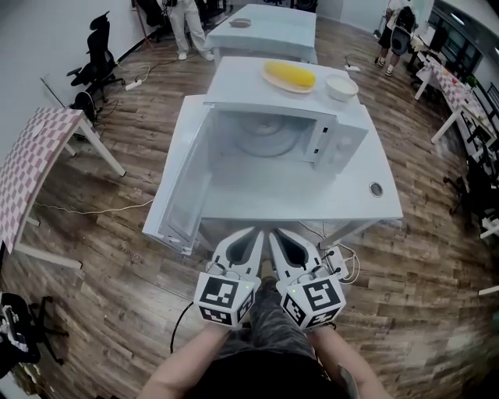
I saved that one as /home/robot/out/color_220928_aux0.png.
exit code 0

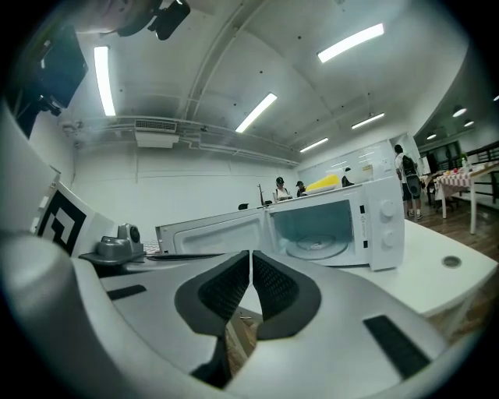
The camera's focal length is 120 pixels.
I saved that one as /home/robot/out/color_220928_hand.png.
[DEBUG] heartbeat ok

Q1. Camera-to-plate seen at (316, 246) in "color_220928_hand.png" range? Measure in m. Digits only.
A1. 0.42

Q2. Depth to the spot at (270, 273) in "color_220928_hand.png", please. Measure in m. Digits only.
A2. 0.08

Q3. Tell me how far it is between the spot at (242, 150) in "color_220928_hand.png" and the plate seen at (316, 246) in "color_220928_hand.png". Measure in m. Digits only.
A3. 3.59

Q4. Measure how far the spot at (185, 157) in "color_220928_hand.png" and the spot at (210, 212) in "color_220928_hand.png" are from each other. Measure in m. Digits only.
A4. 1.70

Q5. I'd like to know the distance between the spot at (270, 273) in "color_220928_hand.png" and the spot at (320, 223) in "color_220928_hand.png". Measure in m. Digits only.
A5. 0.59

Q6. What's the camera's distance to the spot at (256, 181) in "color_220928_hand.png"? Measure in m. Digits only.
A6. 4.10

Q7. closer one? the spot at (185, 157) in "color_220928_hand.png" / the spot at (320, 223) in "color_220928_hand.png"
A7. spot at (320, 223) in "color_220928_hand.png"

